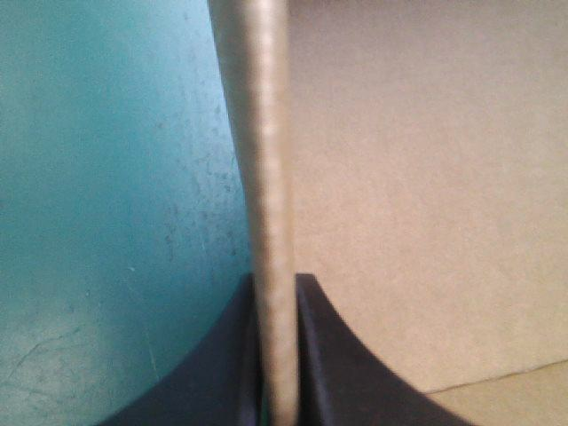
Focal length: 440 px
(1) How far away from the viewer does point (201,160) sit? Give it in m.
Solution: around 0.287 m
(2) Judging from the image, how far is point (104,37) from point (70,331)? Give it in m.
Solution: around 0.187 m
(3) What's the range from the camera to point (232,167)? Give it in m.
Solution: around 0.290 m
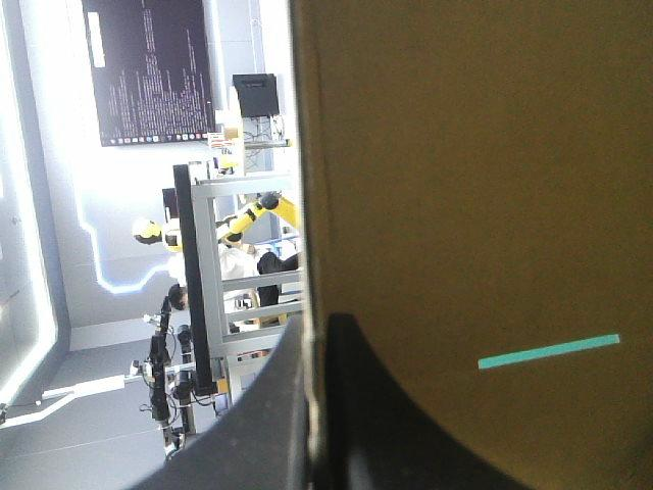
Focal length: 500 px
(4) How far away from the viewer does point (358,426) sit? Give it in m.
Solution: around 0.073 m
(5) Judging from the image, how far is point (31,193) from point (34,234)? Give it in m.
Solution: around 0.344 m
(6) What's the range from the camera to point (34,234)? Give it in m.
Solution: around 4.284 m
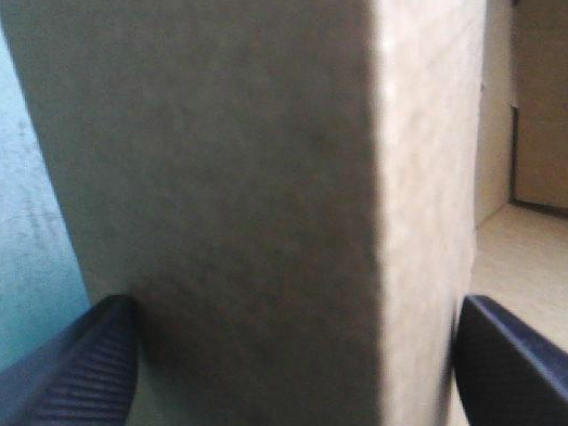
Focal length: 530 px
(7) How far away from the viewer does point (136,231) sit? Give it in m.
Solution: around 0.109 m
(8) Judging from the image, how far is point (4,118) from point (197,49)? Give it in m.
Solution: around 0.308 m
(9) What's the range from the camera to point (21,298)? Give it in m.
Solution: around 0.310 m
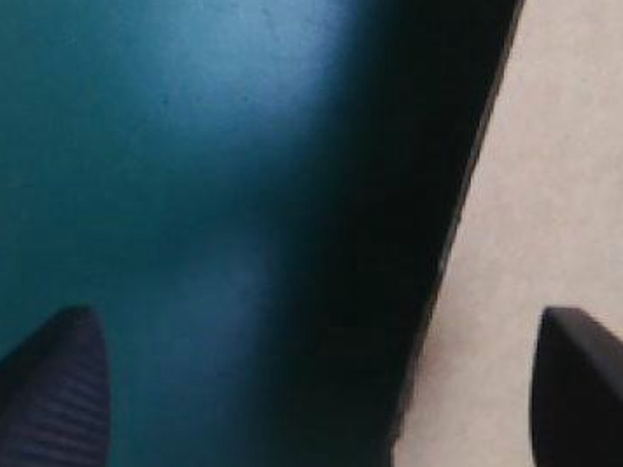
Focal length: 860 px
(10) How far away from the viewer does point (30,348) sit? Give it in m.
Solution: around 0.103 m
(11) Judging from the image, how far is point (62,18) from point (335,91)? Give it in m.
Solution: around 0.054 m
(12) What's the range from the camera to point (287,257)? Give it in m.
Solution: around 0.181 m
